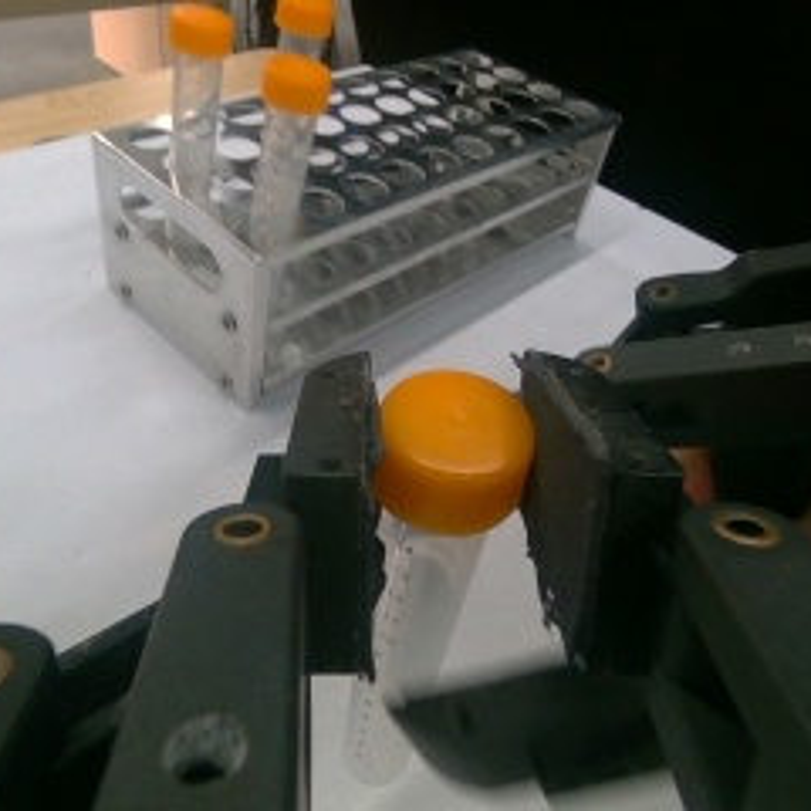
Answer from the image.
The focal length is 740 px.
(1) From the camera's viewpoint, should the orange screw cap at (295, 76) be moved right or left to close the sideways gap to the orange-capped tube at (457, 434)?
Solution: right
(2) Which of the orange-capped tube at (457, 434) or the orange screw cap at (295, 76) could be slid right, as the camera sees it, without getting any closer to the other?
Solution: the orange-capped tube
